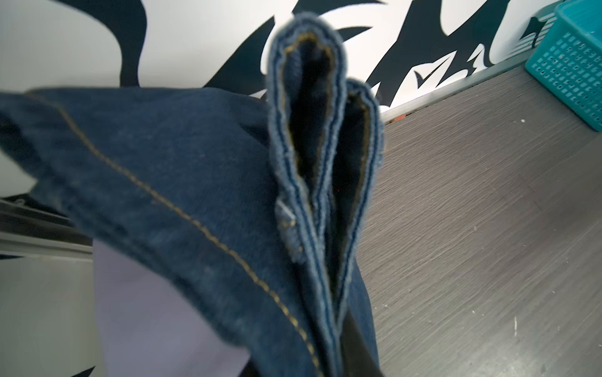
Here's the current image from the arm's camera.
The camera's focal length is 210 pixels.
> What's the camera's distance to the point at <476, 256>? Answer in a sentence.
It's roughly 31.6 cm from the lens.
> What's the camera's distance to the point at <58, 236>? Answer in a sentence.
It's roughly 24.3 cm from the lens.
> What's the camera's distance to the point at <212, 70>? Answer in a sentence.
It's roughly 20.3 cm from the lens.
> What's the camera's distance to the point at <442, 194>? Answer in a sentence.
It's roughly 35.1 cm from the lens.
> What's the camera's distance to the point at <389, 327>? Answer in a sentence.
It's roughly 27.4 cm from the lens.
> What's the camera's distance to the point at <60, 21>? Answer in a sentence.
It's roughly 13.2 cm from the lens.
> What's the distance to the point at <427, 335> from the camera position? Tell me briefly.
27.4 cm, roughly.
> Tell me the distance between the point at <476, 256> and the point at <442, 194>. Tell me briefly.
Roughly 9.7 cm in a straight line.
